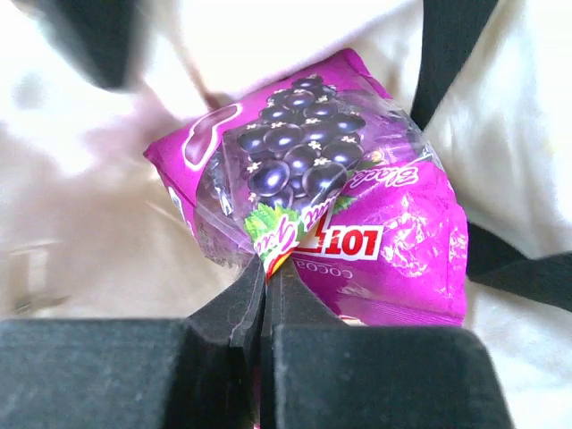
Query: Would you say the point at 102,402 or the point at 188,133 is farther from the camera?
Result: The point at 188,133
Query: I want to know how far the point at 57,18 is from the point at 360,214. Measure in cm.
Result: 11.3cm
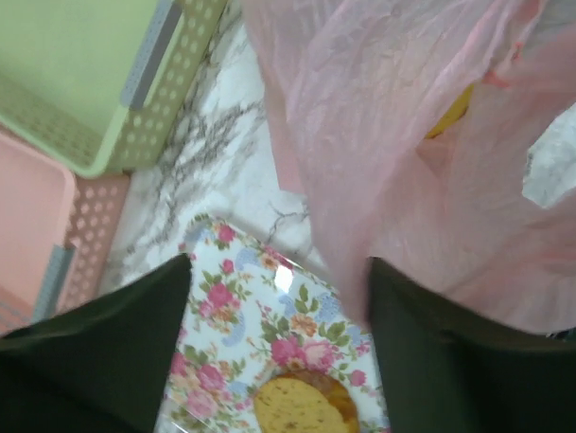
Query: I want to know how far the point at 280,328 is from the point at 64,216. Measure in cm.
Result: 20.5cm
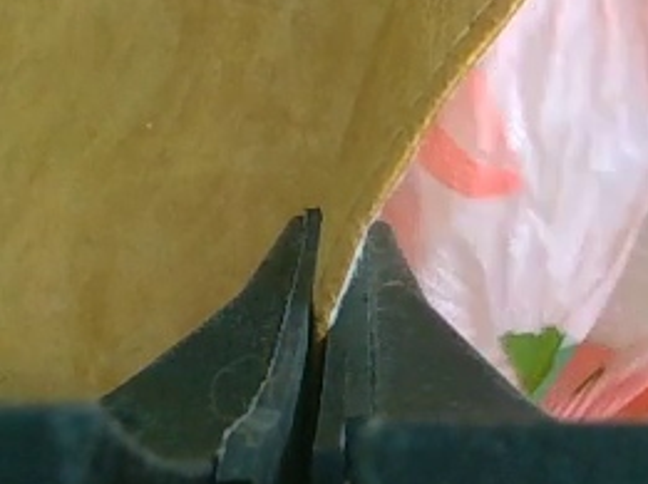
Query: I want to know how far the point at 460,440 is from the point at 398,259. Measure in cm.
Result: 9.1cm
